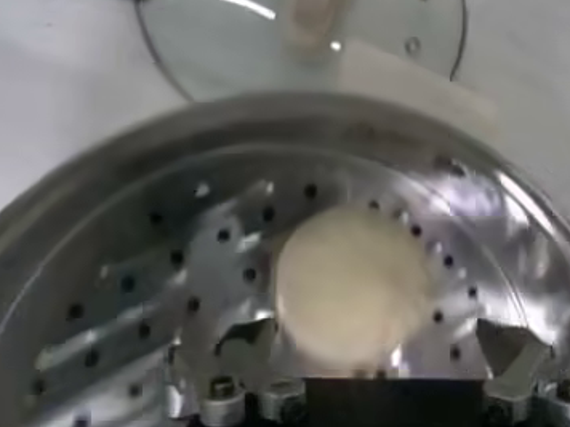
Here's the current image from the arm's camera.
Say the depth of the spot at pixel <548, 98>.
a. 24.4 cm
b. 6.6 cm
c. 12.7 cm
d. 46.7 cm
d. 46.7 cm
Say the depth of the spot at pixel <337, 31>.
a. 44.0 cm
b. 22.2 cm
a. 44.0 cm
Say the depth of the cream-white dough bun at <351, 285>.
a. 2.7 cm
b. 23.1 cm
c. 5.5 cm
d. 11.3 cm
b. 23.1 cm
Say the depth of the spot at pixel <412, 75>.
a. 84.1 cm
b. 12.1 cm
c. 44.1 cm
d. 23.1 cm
d. 23.1 cm
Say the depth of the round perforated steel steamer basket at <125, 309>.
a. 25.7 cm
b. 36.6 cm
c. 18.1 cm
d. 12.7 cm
a. 25.7 cm
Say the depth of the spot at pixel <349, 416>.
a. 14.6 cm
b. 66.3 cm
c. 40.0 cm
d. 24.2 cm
a. 14.6 cm
